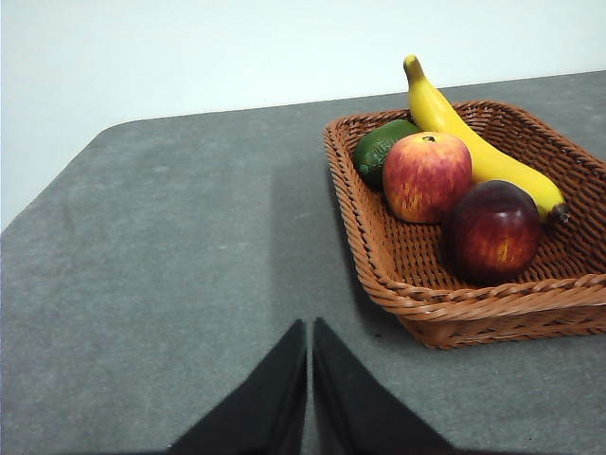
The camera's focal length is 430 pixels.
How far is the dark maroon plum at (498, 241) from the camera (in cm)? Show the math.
Actual size: about 5.9 cm
Edge pixels: (458, 201), (526, 269)
Size in pixels = sqrt((526 - 458)^2 + (269 - 201)^2) = 96 px
Depth = focal length * actual size / size in pixels = 430 * 5.9 / 96 = 26.4 cm
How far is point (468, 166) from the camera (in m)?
0.330
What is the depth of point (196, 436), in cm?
7.0
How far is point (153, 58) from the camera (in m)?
0.659
